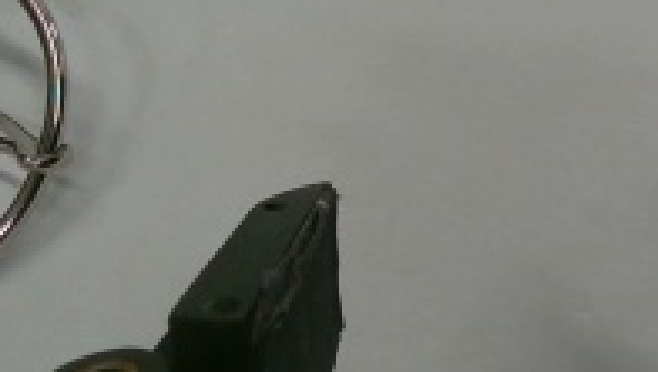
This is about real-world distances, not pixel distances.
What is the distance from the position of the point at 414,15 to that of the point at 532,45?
0.096ft

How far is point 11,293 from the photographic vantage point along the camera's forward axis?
6.05 inches

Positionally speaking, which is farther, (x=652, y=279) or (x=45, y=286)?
(x=45, y=286)

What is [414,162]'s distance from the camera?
6.06 inches

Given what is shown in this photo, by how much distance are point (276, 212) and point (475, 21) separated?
101 millimetres

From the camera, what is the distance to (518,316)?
0.436 ft

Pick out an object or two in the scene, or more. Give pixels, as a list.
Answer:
- big ring (55, 62)

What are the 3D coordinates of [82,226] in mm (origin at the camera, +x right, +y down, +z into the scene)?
(-48, 8, 159)

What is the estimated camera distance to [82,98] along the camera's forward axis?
0.177 metres

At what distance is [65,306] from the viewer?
0.494ft

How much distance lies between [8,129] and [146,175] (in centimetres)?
3.4

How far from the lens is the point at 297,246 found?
80 millimetres

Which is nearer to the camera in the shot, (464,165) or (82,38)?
(464,165)

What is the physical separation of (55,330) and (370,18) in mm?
95

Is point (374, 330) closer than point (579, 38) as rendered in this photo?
Yes

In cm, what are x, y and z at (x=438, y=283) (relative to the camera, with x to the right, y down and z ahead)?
(2.1, 1.9, 13.9)

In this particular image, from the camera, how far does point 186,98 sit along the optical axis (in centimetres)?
17.2

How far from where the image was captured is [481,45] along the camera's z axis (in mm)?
167
